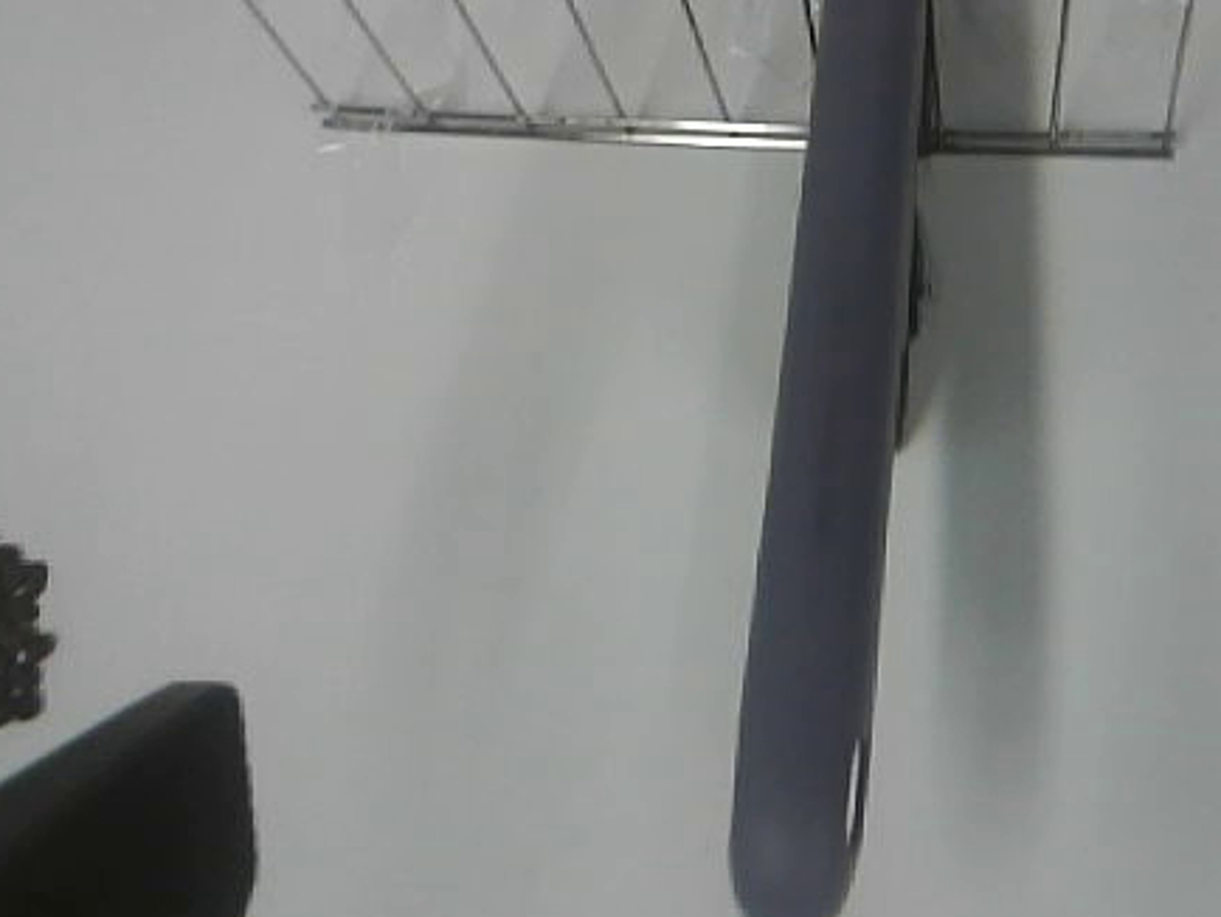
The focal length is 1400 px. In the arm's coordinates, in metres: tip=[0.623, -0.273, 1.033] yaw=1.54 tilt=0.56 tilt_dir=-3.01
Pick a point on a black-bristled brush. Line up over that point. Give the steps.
Black-bristled brush: pixel (834, 437)
Going straight down, the gripper lands at: (898, 714)
Offset right in the image ≈ -0.009 m
Offset up in the image ≈ 0.058 m
Image right, in the arm's axes = (cos(yaw), sin(yaw)) = (cos(1.54), sin(1.54)) = (0.031, 1.000)
Image up, in the arm's axes = (-sin(yaw), cos(yaw)) = (-1.000, 0.031)
Move = offset right * image right + offset up * image up = -0.009 * (0.031, 1.000) + 0.058 * (-1.000, 0.031) = (-0.058, -0.007) m
Goal = tip + move = (0.623, -0.273) + (-0.058, -0.007) = (0.565, -0.280) m
Length of the move = sqrt((-0.058)^2 + (-0.007)^2) = 0.058 m
Lined up to begin with (within 0.02 m)? 0.058 >= 0.02, so no
